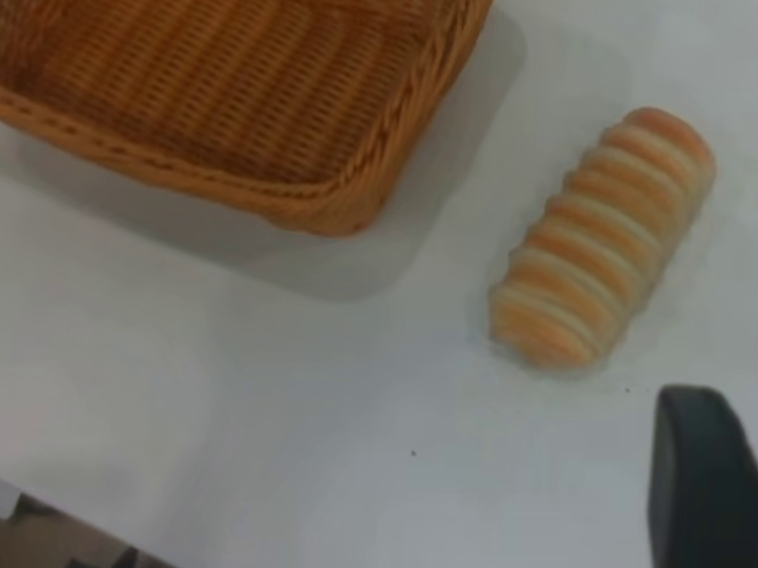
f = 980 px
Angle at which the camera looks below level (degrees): 64 degrees
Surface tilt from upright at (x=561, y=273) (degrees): 82 degrees
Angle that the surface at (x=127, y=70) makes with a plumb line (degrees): 86 degrees
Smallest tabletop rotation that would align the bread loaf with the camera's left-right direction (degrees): 56 degrees
